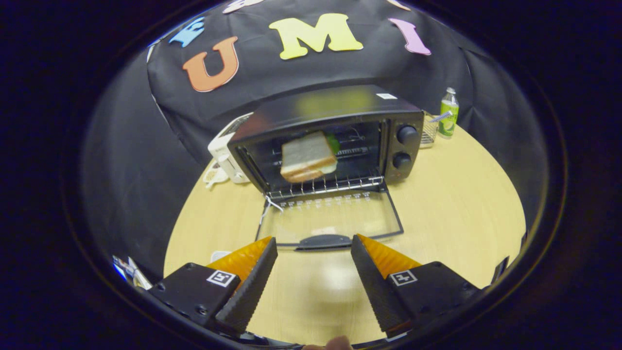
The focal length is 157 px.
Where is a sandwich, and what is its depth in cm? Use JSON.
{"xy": [307, 156], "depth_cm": 28.0}
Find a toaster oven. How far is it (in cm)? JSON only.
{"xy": [324, 104], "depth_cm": 25.2}
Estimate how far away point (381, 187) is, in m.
0.29
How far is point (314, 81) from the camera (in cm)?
51.9
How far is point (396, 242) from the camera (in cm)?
22.2
